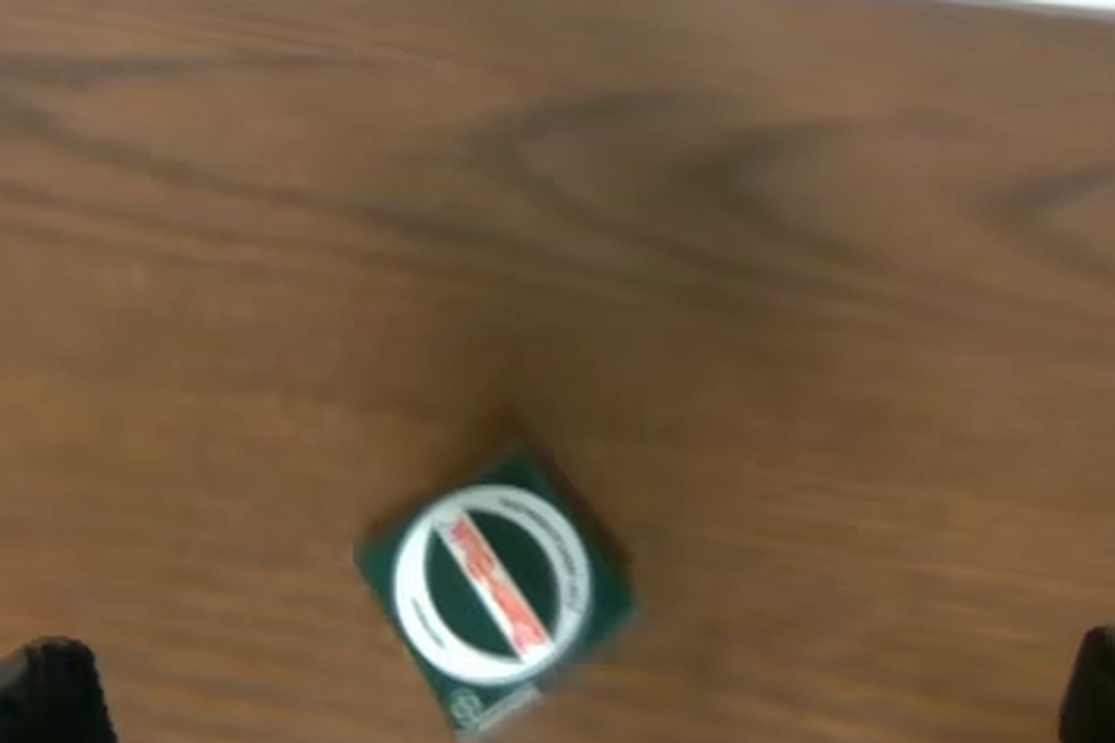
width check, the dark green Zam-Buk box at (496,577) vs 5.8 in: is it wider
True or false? false
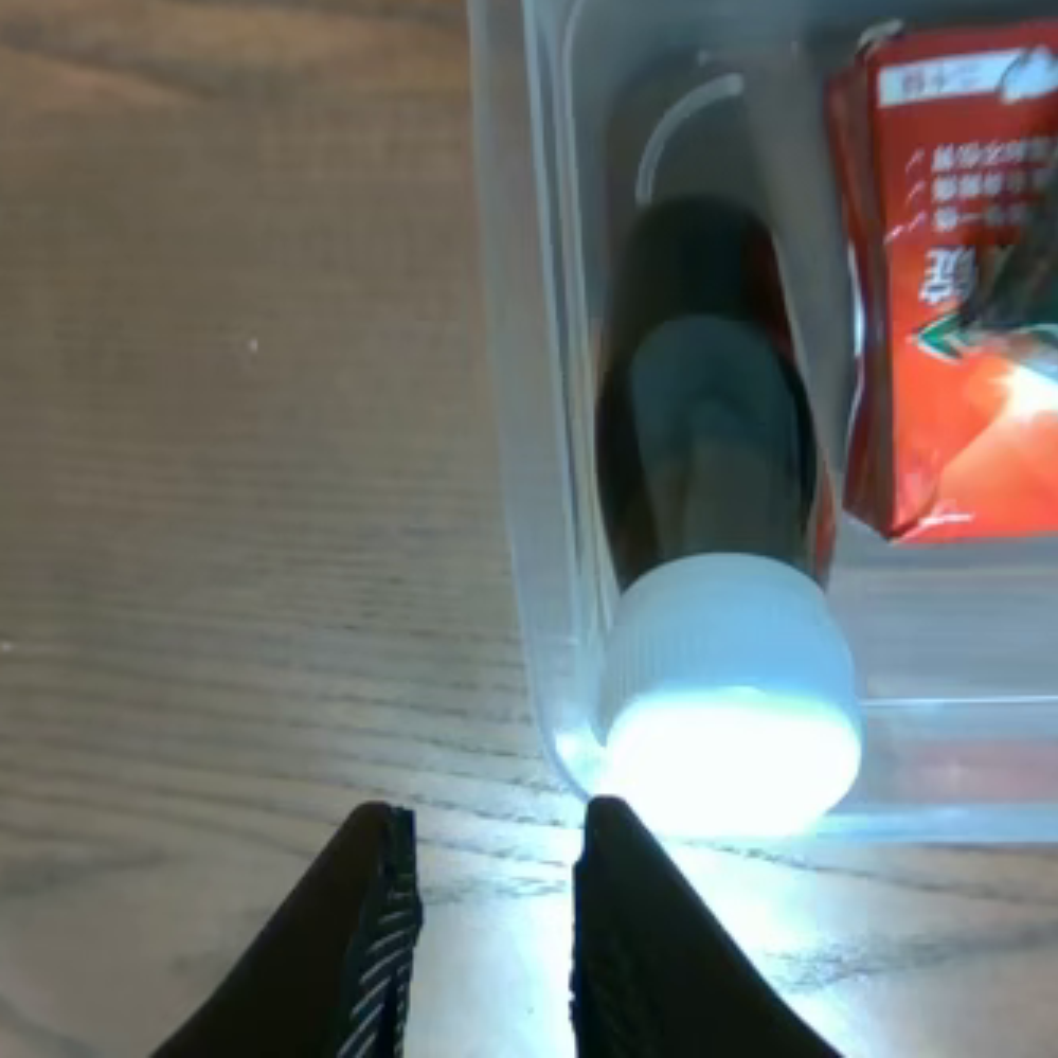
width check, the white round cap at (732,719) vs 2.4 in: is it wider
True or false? false
